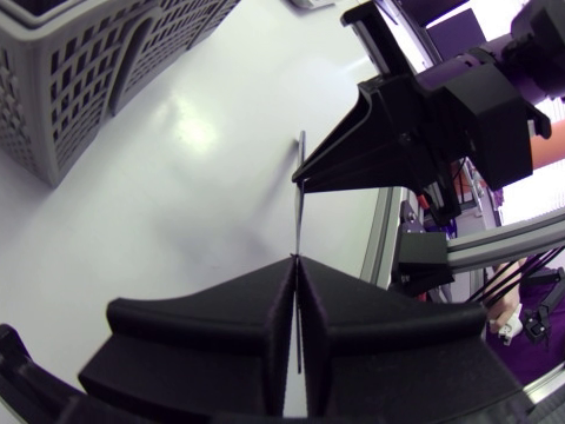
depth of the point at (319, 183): 0.174m
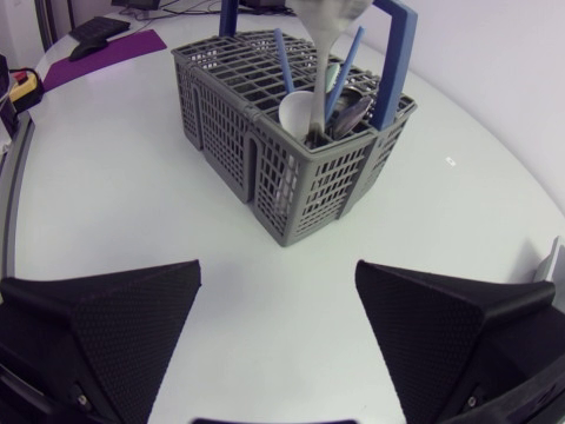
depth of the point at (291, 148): 0.164m
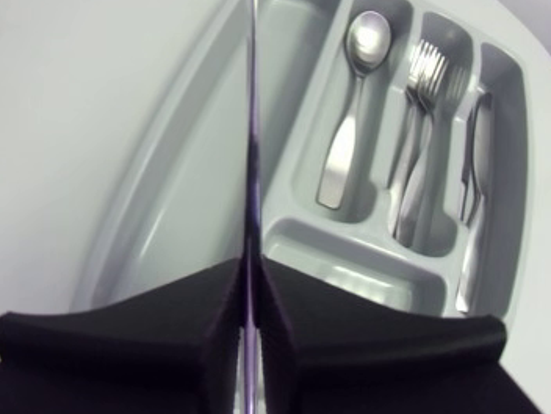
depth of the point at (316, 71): 0.232m
